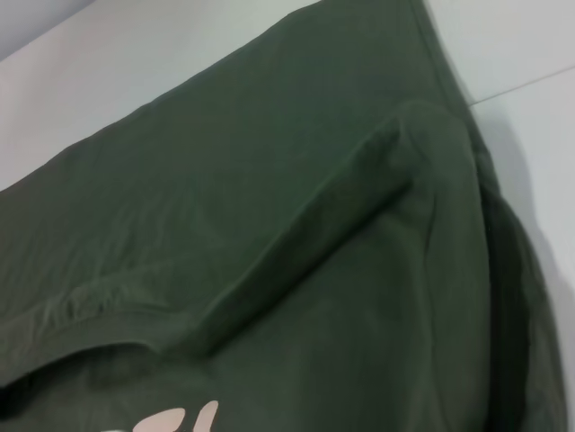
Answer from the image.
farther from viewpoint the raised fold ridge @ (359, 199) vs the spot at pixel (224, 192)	The spot at pixel (224, 192).
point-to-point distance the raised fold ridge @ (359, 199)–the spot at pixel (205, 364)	13 cm.
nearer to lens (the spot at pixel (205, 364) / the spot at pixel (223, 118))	The spot at pixel (205, 364).
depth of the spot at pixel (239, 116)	45 cm.
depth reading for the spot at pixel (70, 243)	47 cm.
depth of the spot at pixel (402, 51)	38 cm.
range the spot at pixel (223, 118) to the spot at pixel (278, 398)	27 cm.
